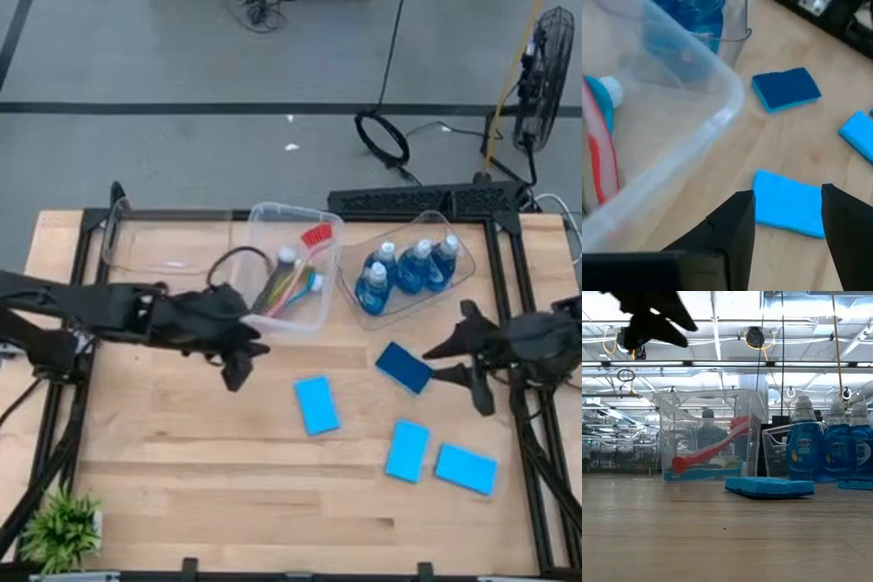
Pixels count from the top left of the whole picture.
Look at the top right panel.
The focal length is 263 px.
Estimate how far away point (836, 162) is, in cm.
38.9
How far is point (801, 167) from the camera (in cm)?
36.6
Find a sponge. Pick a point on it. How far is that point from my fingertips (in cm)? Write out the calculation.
Where the fingertips would meet: at (785, 194), depth ~ 11.0 cm
Sponge: at (789, 201), depth ~ 32.0 cm
Ahead = object depth - fingertip depth = 32.0 - 11.0 = 21.0 cm
Right of the fingertips ~ 2.4 cm
Down from the fingertips ~ 4.6 cm
Total distance = sqrt(ahead**2 + right**2 + down**2) = sqrt(21.0**2 + 2.4**2 + 4.6**2) = 21.6 cm
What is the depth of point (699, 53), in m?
0.21
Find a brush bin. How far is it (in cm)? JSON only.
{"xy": [646, 145], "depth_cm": 31.2}
